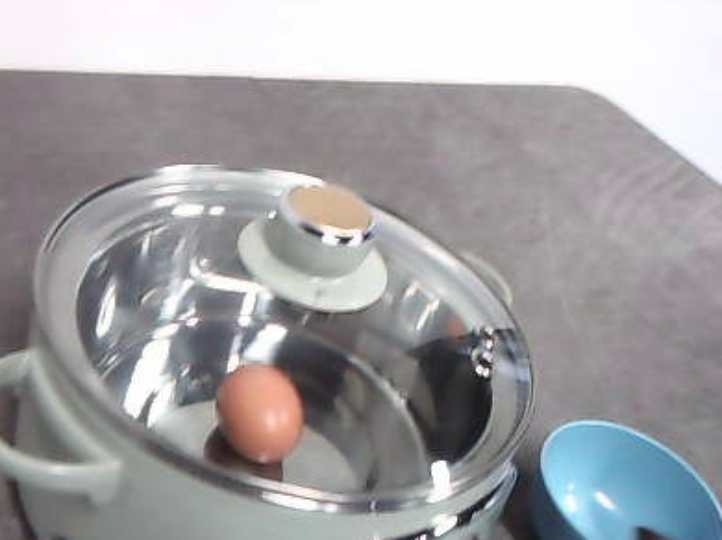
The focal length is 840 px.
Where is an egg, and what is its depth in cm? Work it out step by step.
Position in the image: (260, 411)
Opposite edges: (260, 365), (260, 463)
Span in pixels = 463 − 365 = 98 px
True span ≈ 5.1 cm
Distance = focal length × true span ÷ span in pixels = 840 × 5.1 ÷ 98 = 43.7 cm
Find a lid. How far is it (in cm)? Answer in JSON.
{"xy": [182, 276], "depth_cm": 45.3}
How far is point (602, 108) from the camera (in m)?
1.131
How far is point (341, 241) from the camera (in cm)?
35.7
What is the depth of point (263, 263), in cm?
36.7
